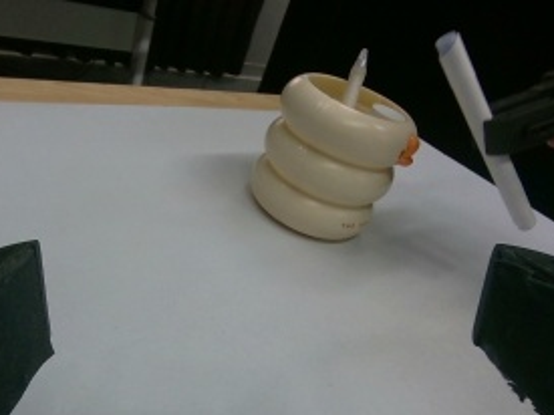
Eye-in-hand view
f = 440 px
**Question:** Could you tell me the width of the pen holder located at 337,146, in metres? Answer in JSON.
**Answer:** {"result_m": 0.10}

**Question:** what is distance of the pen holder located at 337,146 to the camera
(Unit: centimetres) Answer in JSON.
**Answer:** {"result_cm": 29}

